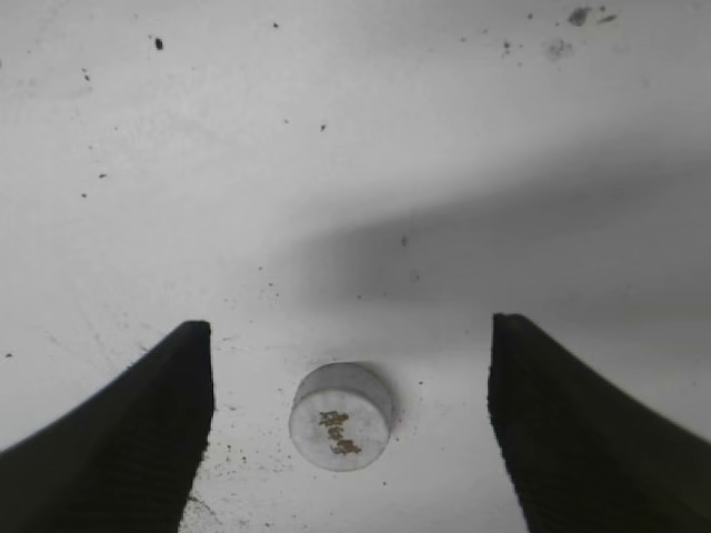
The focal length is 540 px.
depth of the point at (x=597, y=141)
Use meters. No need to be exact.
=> 0.13 meters
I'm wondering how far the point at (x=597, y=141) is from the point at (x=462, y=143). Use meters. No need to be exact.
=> 0.03 meters
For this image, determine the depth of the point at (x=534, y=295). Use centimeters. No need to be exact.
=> 15 centimeters
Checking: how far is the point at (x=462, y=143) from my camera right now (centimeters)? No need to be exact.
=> 14 centimeters
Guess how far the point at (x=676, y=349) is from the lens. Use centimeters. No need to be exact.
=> 15 centimeters
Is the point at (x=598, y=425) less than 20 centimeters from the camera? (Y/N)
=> Y
